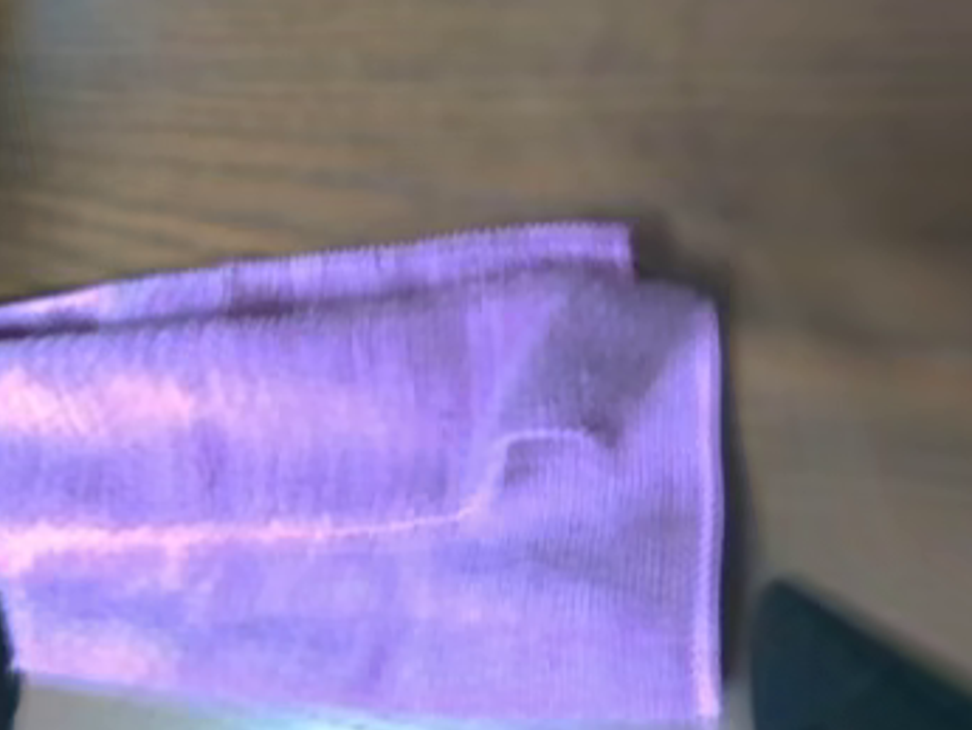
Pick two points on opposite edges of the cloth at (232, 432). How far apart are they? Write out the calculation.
Actual span ~ 12.3 cm
Endpoints: (228, 698), (236, 267)
Apparent span = sqrt((236 - 228)**2 + (698 - 267)**2) = 431 px
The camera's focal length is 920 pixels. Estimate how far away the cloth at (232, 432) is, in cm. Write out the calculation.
Distance = focal length * actual span / apparent span = 920 * 12.3 / 431 = 26.3 cm
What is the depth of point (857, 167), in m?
0.22
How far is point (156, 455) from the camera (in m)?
0.27
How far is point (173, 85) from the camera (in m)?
0.31
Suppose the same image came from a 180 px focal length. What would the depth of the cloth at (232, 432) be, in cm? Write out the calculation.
Distance = focal length * actual span / apparent span = 180 * 12.3 / 431 = 5.1 cm
